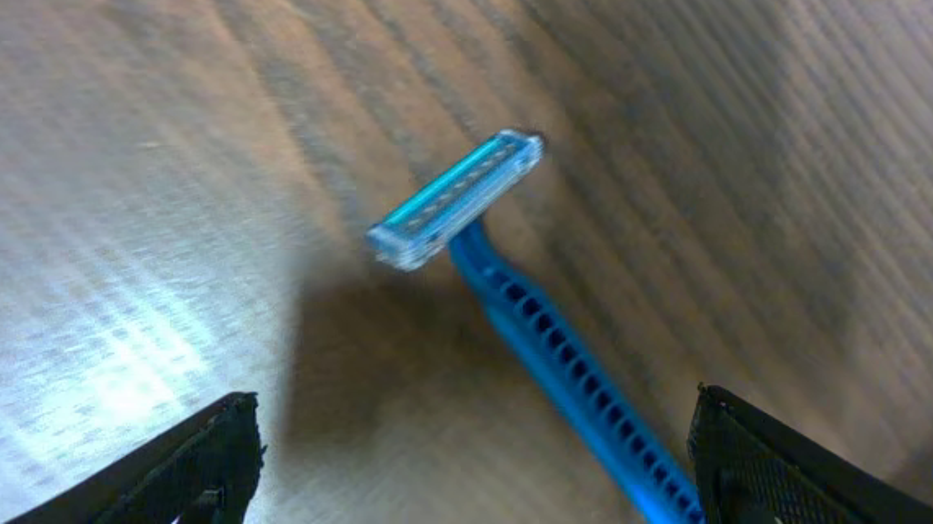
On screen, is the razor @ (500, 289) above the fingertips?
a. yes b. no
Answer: a. yes
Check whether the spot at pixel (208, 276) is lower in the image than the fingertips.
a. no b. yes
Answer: a. no
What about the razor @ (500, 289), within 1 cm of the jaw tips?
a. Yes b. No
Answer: b. No
